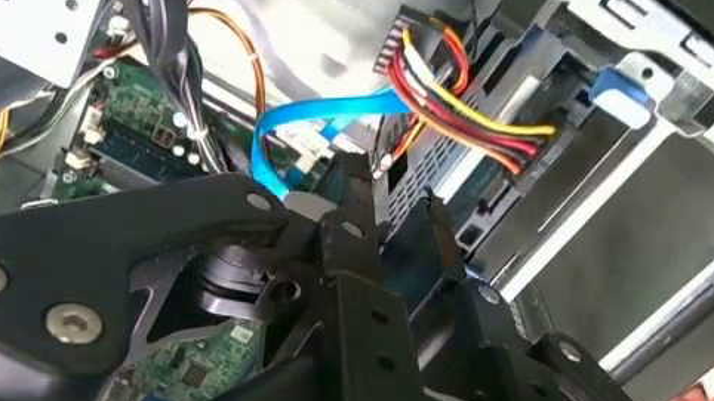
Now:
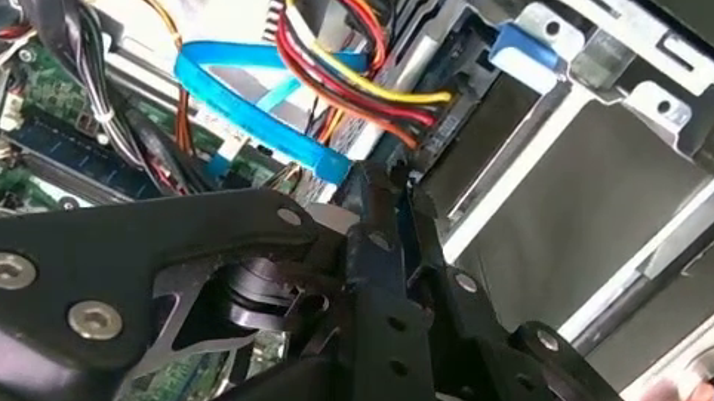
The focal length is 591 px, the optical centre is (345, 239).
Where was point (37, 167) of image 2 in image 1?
[113, 176]
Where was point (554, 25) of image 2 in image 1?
[648, 71]
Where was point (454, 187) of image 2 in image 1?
[544, 207]
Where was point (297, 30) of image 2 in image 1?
[414, 67]
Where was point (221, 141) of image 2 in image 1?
[298, 155]
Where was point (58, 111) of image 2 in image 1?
[134, 124]
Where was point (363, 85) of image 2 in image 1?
[472, 116]
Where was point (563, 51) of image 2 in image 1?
[654, 92]
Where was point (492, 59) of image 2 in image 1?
[593, 98]
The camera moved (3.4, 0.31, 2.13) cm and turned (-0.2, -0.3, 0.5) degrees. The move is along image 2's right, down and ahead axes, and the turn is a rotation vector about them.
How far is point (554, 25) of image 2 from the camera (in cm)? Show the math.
In image 1: (648, 71)
Lens distortion: small
With the camera's turn undone = (648, 71) rotated by (0.2, 0.3, -0.5) degrees = (651, 66)
Disparity in x = 651 - 554 = 97 px
Pixels from centre = 651 - 345 = 306 px
Depth = (focal length * move right - pixels from centre * move ahead) / disparity = (591 * 3.4 - 306 * 2.13) / 97 = (2009.4 - 651.78) / 97 = 1357.62 / 97 = 14.0 cm
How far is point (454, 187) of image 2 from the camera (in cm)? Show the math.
In image 1: (544, 207)
Lens distortion: small
With the camera's turn undone = (544, 207) rotated by (0.2, 0.3, -0.5) degrees = (547, 203)
Disparity in x = 547 - 454 = 93 px
Pixels from centre = 547 - 345 = 202 px
Depth = (focal length * move right - pixels from centre * move ahead) / disparity = (591 * 3.4 - 202 * 2.13) / 93 = (2009.4 - 430.26) / 93 = 1579.14 / 93 = 17.0 cm
